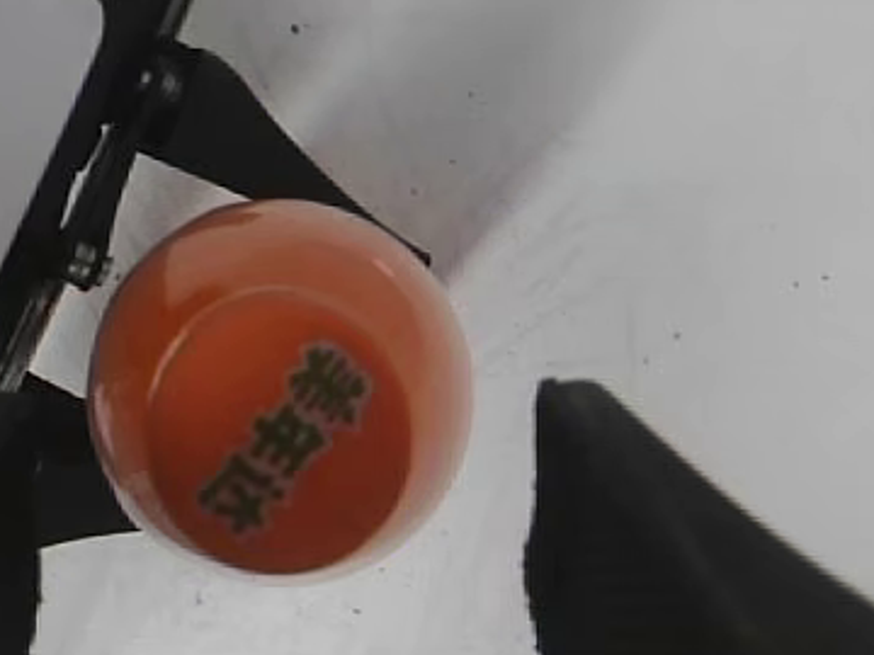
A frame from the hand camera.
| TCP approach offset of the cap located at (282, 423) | 0.8 in. |
